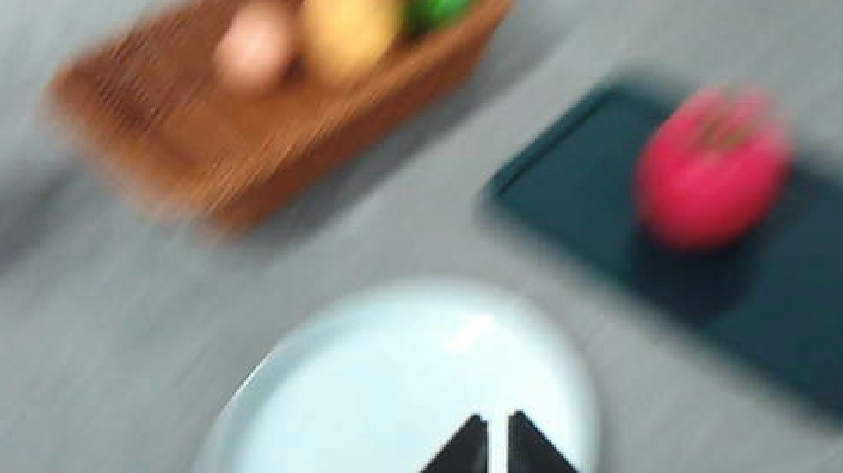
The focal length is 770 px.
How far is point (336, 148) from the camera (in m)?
0.52
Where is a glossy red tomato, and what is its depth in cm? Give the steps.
Location: (714, 164)
Endpoints: (666, 122), (762, 218)
Apparent size = sqrt((762 - 666)**2 + (218 - 122)**2) = 136 px
True size ~ 7.6 cm
Depth = focal length * true size / apparent size = 770 * 7.6 / 136 = 43.0 cm
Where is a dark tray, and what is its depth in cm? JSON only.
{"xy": [830, 298], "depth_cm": 43.3}
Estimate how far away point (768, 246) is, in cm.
46.0
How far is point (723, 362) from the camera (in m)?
0.41
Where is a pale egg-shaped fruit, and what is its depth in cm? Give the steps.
Location: (257, 52)
Endpoints: (234, 90), (282, 4)
Apparent size = sqrt((282 - 234)**2 + (90 - 4)**2) = 98 px
True size ~ 7.7 cm
Depth = focal length * true size / apparent size = 770 * 7.7 / 98 = 60.5 cm
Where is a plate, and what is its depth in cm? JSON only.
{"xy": [329, 430], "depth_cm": 39.9}
